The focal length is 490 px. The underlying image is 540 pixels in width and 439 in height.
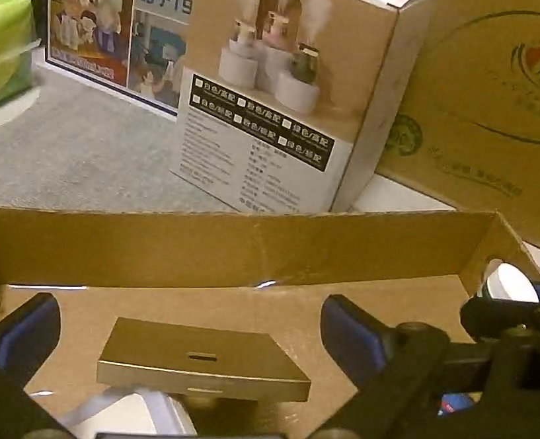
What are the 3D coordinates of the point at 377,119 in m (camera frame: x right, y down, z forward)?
(0.072, -0.065, 0.317)

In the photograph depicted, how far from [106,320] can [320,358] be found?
126mm

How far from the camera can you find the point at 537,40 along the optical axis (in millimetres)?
328

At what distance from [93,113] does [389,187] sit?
0.279m

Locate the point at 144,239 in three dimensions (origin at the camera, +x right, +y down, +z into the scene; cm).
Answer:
(-6.7, 1.1, 26.0)

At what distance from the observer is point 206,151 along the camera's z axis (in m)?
0.353

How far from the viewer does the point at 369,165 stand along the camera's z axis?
0.396 m

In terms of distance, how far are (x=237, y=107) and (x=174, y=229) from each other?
10.4 cm

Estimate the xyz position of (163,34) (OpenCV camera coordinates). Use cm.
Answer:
(-9.1, -16.2, 40.3)

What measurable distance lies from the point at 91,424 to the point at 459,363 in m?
0.153

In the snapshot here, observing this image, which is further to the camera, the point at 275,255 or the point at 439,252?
the point at 439,252

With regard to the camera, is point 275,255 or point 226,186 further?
point 226,186

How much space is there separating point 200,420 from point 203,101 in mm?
208

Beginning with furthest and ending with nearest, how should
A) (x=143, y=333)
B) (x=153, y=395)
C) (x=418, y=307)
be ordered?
(x=418, y=307) → (x=143, y=333) → (x=153, y=395)

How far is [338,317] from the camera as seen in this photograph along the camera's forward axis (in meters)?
0.135

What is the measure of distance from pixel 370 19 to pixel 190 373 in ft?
0.651

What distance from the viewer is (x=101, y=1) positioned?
408 mm

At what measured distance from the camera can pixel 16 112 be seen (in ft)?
1.292

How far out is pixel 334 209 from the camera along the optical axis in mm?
334

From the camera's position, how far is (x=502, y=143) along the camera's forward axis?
388 mm

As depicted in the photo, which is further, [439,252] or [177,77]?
[177,77]

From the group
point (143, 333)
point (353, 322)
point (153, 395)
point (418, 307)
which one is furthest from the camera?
point (418, 307)

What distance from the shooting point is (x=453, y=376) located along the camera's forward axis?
9.4 cm
